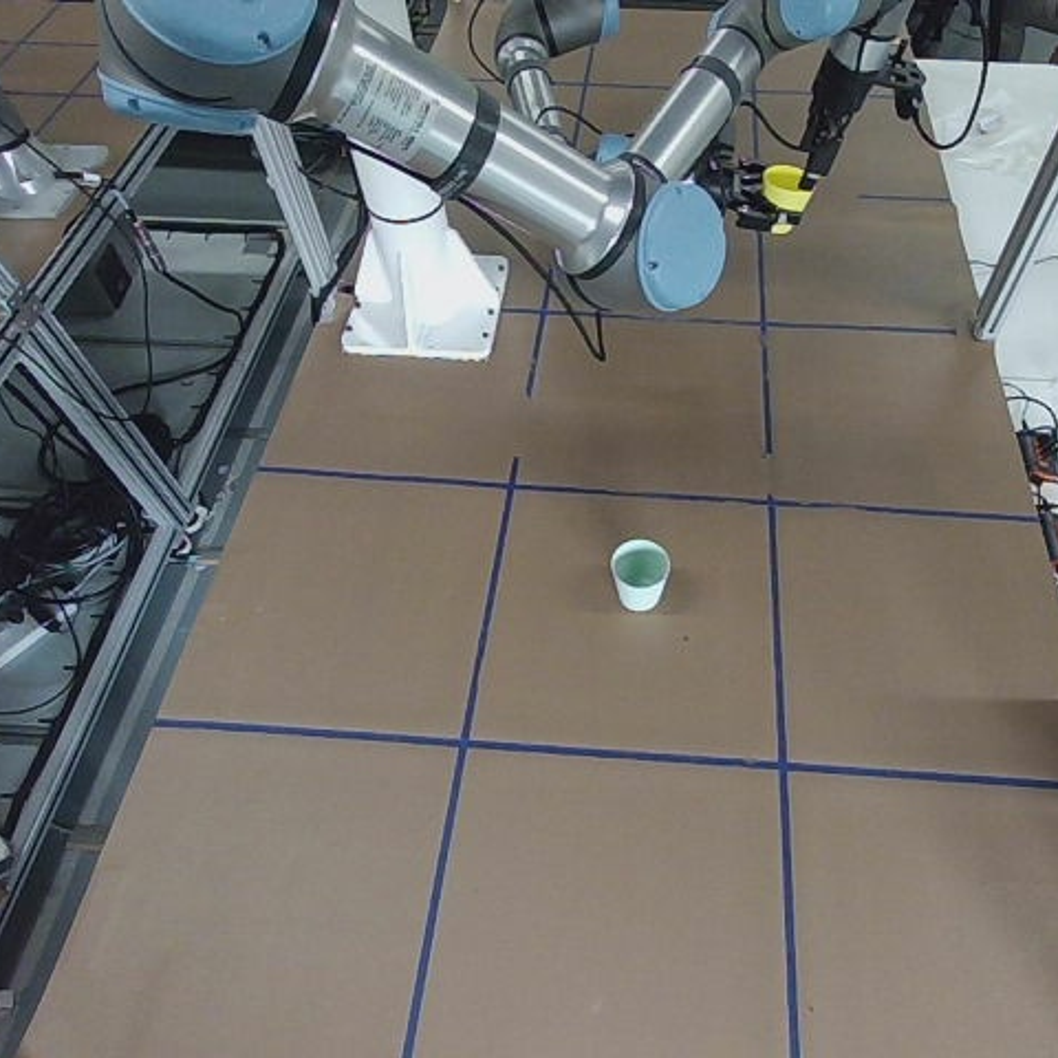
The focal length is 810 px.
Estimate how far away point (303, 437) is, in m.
1.309
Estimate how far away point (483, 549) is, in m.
1.190
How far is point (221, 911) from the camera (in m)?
0.916
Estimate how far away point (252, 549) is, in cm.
118.6
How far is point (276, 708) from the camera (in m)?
1.051
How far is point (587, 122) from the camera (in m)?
1.848
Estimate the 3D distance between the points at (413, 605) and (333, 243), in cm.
67.6
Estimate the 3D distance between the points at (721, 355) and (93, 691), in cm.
157.5
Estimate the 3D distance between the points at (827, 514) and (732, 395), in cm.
27.1
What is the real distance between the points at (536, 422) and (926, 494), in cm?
62.7
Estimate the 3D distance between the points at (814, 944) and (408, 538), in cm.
74.7
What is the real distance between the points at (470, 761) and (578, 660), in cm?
18.9
